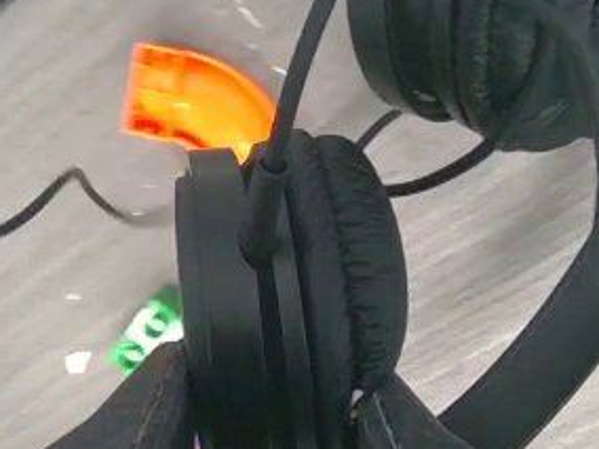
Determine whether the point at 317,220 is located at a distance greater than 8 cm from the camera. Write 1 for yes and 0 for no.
1
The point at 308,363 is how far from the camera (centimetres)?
13.3 cm
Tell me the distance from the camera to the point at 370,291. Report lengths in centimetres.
13.7 cm
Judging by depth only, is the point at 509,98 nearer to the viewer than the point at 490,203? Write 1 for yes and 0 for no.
1
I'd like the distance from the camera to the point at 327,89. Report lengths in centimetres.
32.7 cm
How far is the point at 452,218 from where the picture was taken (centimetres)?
33.0 cm
